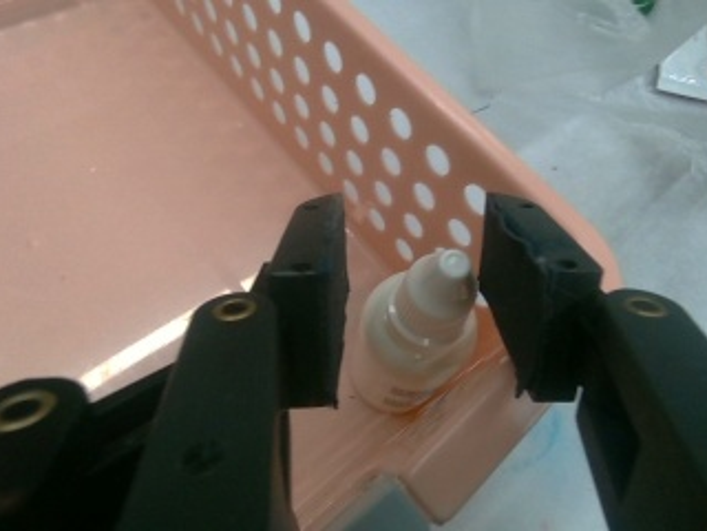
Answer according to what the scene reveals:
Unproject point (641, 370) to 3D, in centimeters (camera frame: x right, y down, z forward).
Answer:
(3.6, 1.3, 5.8)

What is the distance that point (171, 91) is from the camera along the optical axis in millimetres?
213

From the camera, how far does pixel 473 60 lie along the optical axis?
23.5 cm

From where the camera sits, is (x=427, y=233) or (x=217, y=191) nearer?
(x=427, y=233)

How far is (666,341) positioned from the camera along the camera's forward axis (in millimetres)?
62

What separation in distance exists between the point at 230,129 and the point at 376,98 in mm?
95

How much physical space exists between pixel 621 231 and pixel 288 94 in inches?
5.83

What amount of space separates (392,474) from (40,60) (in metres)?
0.231

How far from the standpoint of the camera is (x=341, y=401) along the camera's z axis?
0.159m

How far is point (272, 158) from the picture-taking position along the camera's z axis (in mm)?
200

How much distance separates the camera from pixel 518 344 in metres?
0.082

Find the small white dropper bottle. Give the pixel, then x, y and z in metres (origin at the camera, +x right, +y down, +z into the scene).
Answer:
(420,341), at (0.015, 0.017, 0.107)

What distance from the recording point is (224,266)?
0.179 m

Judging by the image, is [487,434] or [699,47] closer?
[487,434]

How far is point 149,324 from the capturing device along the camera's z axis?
168 mm

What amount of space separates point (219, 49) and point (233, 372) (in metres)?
0.176

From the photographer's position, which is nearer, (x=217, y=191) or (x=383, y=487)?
(x=383, y=487)

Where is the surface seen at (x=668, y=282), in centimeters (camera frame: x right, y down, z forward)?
(13.0, 0.7, 18.8)
